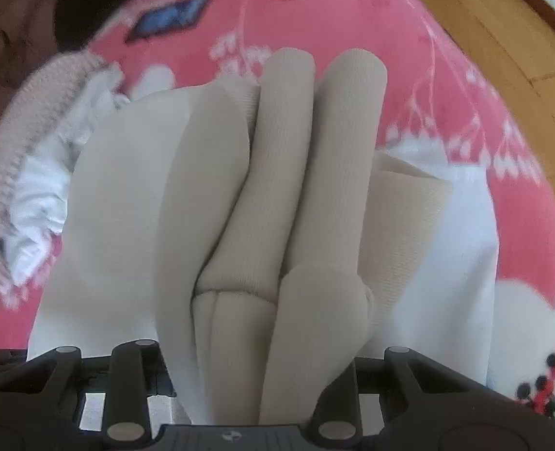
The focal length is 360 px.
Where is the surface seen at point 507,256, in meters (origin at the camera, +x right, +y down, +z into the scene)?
(0.176, 0.021, 0.234)

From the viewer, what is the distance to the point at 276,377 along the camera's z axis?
2.71 inches

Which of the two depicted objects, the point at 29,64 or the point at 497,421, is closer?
the point at 497,421

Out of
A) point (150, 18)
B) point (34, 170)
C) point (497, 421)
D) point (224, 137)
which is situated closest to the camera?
point (497, 421)

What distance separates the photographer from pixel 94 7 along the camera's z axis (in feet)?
1.93

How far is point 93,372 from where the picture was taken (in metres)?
0.08

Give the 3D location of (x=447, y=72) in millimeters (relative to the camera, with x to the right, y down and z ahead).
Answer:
(173, -151, 310)

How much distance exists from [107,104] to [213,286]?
0.44 meters

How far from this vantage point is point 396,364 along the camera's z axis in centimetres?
8.2

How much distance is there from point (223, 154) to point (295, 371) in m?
0.05

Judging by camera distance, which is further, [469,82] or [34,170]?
[34,170]

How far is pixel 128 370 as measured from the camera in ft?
0.24

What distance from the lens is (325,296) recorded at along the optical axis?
0.07 meters

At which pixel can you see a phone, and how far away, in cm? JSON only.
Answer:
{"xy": [171, 14], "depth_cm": 51.3}

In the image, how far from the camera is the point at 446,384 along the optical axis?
0.242 feet

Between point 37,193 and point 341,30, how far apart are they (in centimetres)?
40.4

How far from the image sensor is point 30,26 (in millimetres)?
544

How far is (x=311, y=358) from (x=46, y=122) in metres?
0.47
